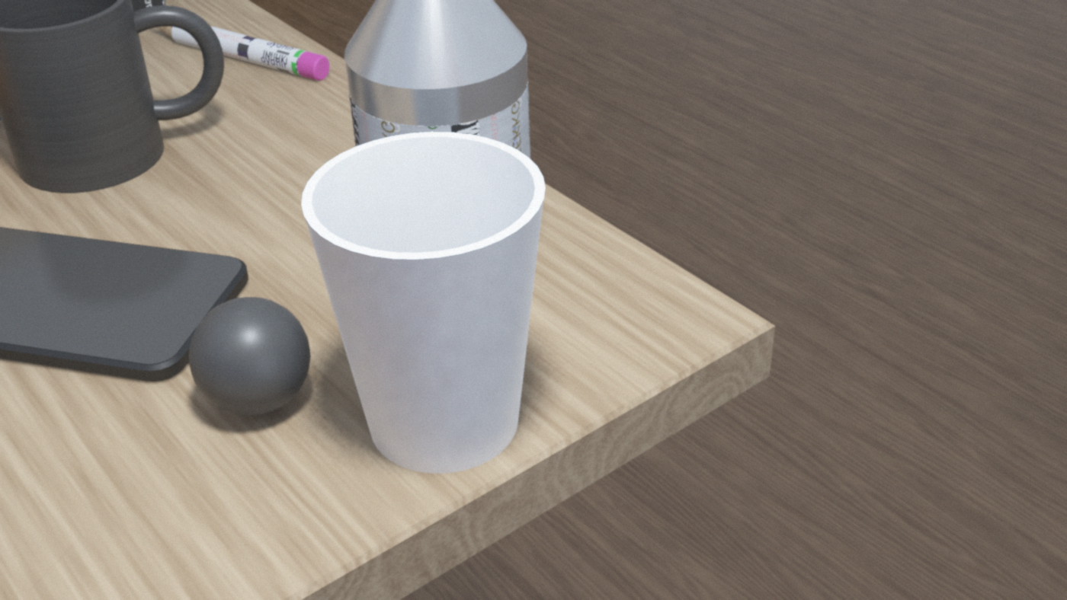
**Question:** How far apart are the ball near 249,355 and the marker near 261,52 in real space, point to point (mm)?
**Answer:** ~302 mm

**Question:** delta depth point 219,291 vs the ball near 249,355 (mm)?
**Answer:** ~77 mm

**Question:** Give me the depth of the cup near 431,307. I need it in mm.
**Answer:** ~371 mm

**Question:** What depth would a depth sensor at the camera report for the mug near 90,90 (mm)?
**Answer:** ~556 mm

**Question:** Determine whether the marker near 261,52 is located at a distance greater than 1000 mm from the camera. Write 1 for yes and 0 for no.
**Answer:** 0

